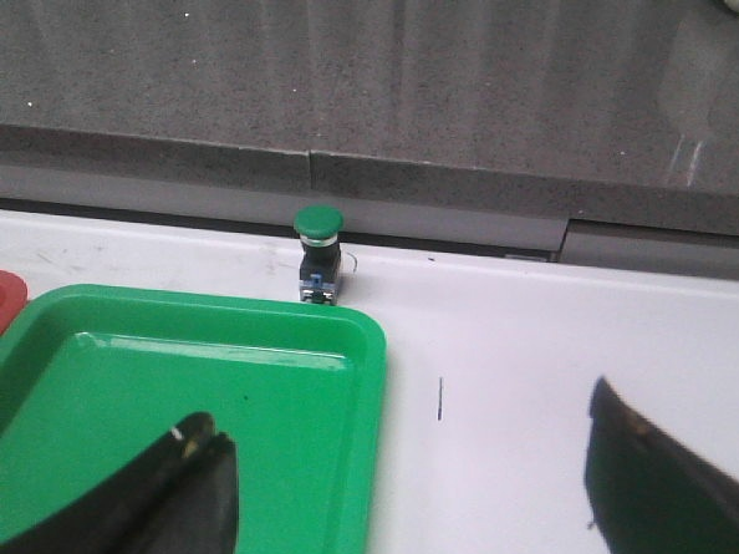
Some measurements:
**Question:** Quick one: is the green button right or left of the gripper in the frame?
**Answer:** left

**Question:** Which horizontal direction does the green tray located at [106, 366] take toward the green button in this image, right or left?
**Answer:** right

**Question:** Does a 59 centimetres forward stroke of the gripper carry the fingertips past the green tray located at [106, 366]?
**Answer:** yes

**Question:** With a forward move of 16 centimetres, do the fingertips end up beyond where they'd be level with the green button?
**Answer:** no

